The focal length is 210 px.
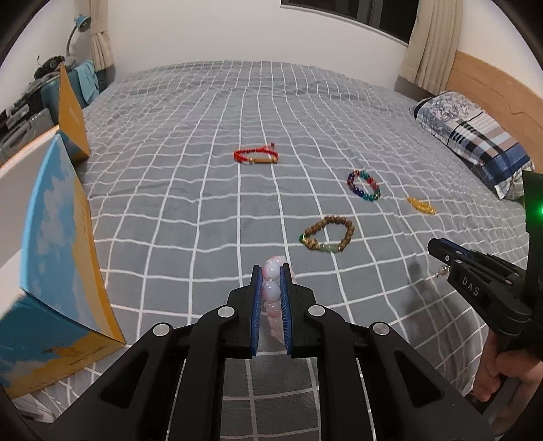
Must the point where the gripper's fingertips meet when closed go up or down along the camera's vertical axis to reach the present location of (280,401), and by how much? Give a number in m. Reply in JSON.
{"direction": "down", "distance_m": 0.099}

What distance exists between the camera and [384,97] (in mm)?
819

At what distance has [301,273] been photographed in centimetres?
20.0

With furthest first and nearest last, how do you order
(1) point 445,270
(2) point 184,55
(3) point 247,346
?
(2) point 184,55
(1) point 445,270
(3) point 247,346

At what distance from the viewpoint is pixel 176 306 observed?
16.1 cm

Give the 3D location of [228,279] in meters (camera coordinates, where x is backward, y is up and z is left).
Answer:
(-0.187, -0.052, 0.039)

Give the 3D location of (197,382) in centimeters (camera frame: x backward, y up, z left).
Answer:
(-4.1, -4.2, 1.9)

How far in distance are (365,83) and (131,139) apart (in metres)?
1.178

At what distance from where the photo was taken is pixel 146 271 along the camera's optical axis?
0.179 metres

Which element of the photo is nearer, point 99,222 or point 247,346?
point 247,346

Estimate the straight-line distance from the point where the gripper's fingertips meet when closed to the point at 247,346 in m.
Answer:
0.070

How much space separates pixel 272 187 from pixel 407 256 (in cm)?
20.2

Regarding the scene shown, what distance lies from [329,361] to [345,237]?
0.645ft

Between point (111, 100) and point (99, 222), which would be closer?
point (99, 222)

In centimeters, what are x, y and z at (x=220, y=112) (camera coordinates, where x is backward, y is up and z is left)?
(-48.7, 29.2, 13.2)

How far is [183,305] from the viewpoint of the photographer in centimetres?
16.4

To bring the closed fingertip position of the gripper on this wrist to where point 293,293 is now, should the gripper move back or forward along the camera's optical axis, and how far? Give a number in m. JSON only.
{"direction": "back", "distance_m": 0.042}

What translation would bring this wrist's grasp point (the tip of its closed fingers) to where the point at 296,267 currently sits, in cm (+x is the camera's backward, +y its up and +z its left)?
(-7.4, -1.0, -2.7)

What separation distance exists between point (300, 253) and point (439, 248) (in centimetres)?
15.2

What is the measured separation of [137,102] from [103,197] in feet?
1.963

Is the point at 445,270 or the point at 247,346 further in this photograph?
the point at 445,270

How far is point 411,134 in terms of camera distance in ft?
2.028

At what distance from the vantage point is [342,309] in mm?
177

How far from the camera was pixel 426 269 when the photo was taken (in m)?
0.214

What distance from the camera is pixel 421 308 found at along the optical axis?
0.174 meters

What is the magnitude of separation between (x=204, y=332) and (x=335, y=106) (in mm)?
805

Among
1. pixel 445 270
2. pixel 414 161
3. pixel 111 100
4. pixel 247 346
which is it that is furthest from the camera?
pixel 111 100
